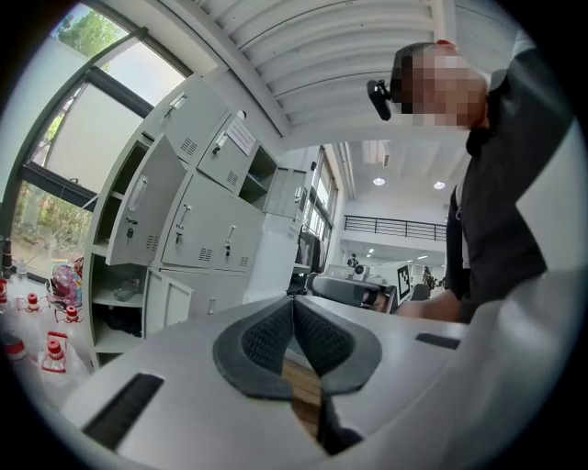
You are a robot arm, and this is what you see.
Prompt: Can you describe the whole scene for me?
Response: A gripper with dark, textured jaws is in the foreground of a bright indoor space with a white beamed ceiling. Light grey metal lockers stand on the left beside large windows, with bottles with red caps near them. On the right is a person in dark clothing with a device on their head, and a black railing runs along an upper level in the background.

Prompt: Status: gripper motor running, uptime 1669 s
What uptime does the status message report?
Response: 1669 s

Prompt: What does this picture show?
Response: It shows a fisheye view past a gripper's dark jaws toward grey metal lockers on the left and a person in dark clothing on the right.

Prompt: How far off is the lockers seen at [203, 221] from whoever took this picture? A rough figure will do.
Response: 63cm.

Prompt: Give the range difference of point [198, 142] relative to point [324, 352]. A rough figure will do.
Response: 46cm.

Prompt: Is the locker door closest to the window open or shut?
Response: The locker door nearest the window is open.

